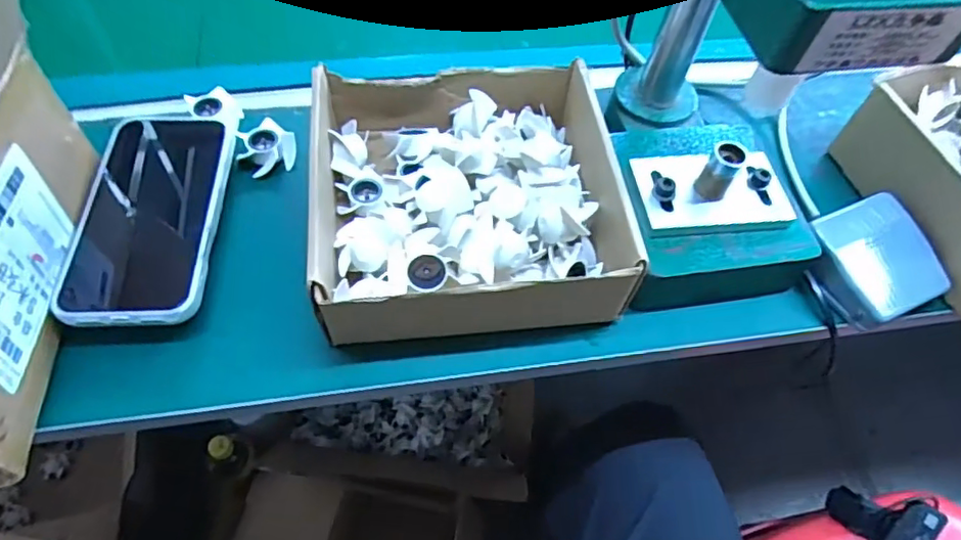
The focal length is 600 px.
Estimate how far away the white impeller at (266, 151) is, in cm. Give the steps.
Edge pixels: (265, 117), (265, 176)
True size ~ 4.5 cm
Apparent size = 176 - 117 = 59 px
Distance = focal length * true size / apparent size = 600 * 4.5 / 59 = 45.8 cm
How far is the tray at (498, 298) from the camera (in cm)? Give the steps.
Edge pixels: (307, 241), (643, 241)
True size ~ 23.9 cm
Apparent size = 643 - 307 = 336 px
Distance = focal length * true size / apparent size = 600 * 23.9 / 336 = 42.7 cm
